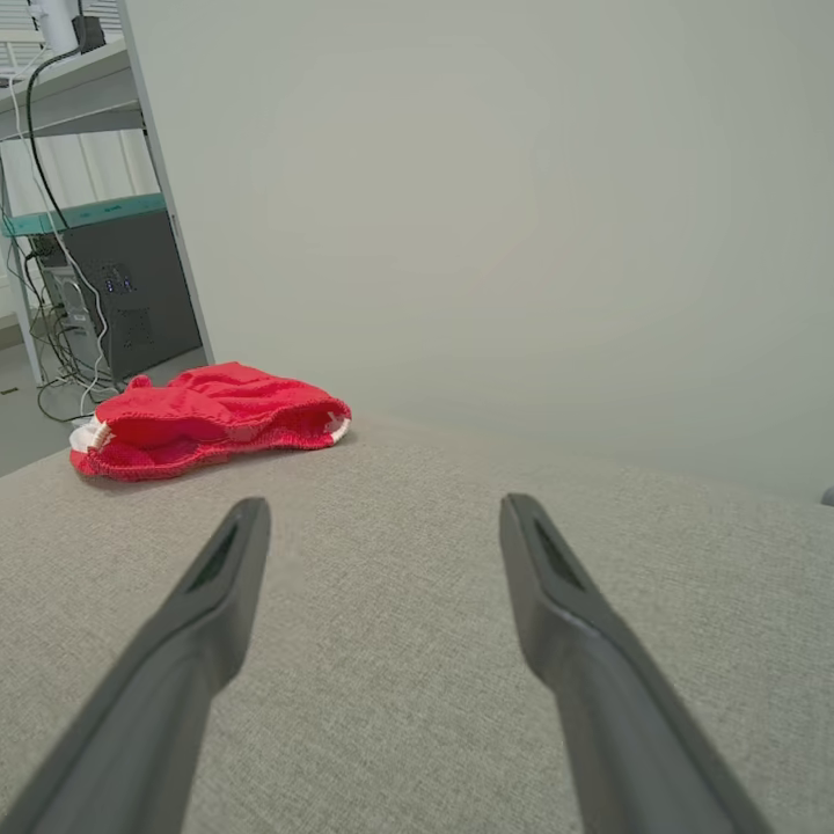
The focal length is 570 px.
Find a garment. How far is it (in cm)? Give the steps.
Pixel: (231, 409)
Edge pixels: (70, 440), (337, 398)
Span in the image = sqrt((337 - 70)**2 + (440 - 398)**2) = 270 px
Physical span ~ 22.0 cm
Depth = focal length * physical span / span in the image = 570 * 22.0 / 270 = 46.4 cm
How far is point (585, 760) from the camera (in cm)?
6.8
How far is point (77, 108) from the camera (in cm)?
101.2
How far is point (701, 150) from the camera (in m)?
0.511
